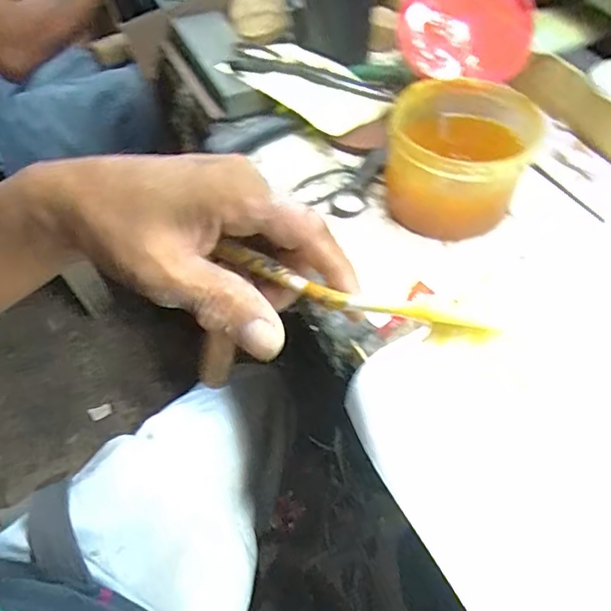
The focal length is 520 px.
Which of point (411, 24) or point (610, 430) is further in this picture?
point (411, 24)

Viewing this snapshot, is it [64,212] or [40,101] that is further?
[40,101]

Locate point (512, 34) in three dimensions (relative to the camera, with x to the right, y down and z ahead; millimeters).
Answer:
(185, -243, 467)

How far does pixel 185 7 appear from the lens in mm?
651

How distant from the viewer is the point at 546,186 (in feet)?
1.508

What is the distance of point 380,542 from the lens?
0.946 meters

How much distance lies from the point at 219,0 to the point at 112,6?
1.164 feet

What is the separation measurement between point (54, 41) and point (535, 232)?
82.4 centimetres

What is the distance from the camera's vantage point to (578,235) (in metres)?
0.443

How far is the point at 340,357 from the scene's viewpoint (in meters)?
0.380

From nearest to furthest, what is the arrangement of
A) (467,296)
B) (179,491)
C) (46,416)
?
(467,296)
(179,491)
(46,416)

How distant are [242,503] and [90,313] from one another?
88.2 centimetres

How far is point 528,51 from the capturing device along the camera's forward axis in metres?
0.468

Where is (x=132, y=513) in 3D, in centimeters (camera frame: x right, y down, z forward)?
(-14.8, 17.9, 44.6)

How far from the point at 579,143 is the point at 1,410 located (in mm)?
1275

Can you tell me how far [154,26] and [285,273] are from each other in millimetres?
527

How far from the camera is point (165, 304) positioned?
9.28 inches

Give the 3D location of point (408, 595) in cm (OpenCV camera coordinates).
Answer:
(17.7, 49.7, 89.2)

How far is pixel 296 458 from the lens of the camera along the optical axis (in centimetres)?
101.2

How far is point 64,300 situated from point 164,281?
1176 millimetres

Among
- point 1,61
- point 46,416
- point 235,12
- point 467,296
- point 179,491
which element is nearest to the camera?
point 467,296

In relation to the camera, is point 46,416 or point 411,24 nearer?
point 411,24

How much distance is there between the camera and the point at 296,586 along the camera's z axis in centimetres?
93.5
